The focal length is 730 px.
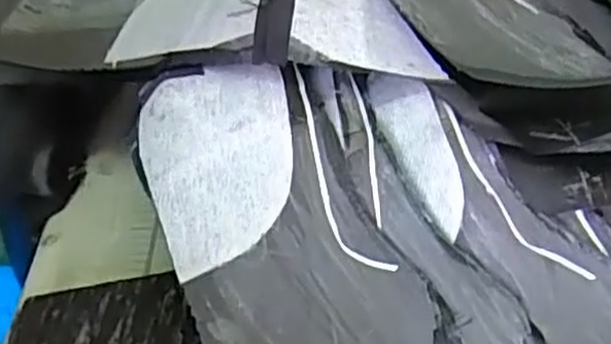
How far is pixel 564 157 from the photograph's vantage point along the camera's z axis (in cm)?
27.8

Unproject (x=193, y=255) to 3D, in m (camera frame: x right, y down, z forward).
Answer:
(-0.040, 0.030, 0.276)

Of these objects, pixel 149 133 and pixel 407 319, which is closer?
pixel 407 319

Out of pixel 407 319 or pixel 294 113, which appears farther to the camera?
pixel 294 113

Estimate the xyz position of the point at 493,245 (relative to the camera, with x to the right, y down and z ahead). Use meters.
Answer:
(0.072, 0.029, 0.279)

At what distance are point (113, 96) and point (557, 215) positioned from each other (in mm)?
238

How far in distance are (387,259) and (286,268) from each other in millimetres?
38

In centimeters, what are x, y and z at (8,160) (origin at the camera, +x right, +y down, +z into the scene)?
(-17.5, -0.8, 46.2)

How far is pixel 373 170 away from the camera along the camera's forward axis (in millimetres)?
288

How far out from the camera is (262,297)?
10.57 inches

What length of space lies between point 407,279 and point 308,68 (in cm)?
9.4

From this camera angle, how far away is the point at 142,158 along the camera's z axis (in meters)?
0.298

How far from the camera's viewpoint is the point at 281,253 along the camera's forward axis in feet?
0.904

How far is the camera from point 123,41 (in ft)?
1.077

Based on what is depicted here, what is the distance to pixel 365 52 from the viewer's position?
296 millimetres

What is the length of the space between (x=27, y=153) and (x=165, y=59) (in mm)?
165

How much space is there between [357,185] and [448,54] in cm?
6.3

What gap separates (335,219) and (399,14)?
0.089 metres

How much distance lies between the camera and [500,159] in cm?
28.0

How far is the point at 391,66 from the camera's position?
0.969 ft
